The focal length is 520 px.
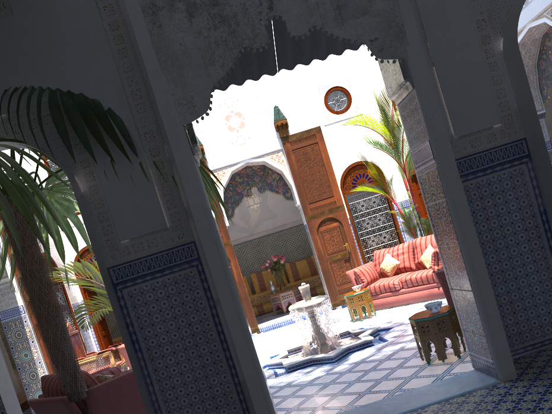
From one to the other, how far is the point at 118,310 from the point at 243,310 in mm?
650

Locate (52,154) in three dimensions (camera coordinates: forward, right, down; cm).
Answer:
(258, -109, -25)

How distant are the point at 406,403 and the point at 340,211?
4.97 meters

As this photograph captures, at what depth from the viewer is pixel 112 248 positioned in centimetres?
266

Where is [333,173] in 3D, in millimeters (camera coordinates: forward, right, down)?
(7432, 801, -449)

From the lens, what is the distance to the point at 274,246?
31.6ft

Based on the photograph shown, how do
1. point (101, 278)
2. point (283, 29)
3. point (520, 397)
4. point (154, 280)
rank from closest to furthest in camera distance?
point (520, 397) → point (154, 280) → point (283, 29) → point (101, 278)

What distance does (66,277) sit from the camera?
13.3ft

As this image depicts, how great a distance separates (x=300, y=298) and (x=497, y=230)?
5.55 meters

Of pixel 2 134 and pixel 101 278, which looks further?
pixel 101 278

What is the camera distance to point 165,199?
107 inches

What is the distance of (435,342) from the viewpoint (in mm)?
3293

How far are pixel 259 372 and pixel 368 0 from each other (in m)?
1.79

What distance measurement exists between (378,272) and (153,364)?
14.4 ft

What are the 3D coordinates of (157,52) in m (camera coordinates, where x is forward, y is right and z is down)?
(2.50, -0.54, -0.69)

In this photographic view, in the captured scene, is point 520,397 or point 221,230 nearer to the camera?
point 520,397

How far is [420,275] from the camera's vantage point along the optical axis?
19.0ft

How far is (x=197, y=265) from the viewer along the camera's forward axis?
8.79ft

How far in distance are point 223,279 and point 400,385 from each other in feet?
4.74

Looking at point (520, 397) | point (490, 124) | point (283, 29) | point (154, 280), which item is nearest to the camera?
point (520, 397)

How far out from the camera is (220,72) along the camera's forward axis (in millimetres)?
2505

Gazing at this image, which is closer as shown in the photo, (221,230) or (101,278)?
(101,278)

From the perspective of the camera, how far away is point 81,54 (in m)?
2.76
